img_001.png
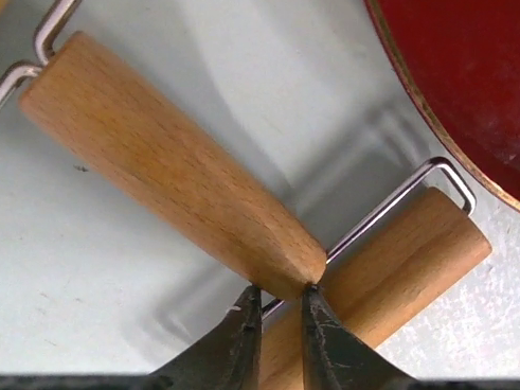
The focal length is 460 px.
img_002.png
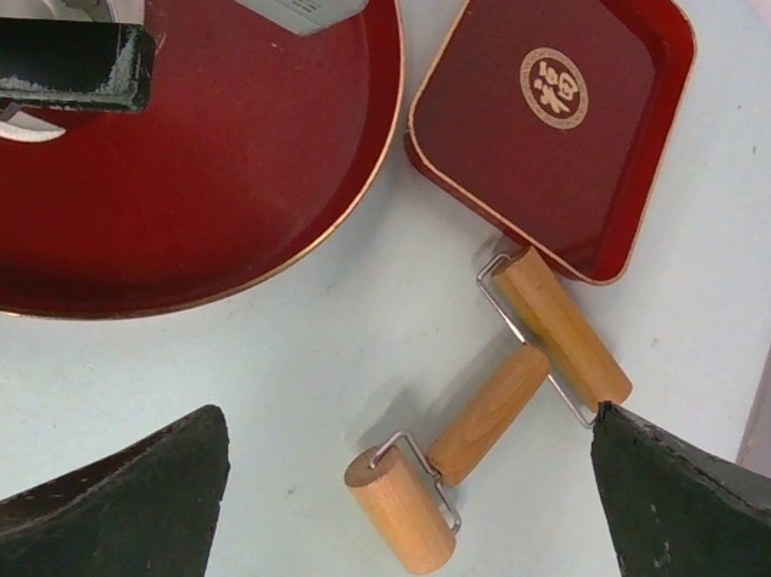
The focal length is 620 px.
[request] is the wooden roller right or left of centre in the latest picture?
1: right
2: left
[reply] 1
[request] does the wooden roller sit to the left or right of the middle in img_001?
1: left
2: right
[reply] 1
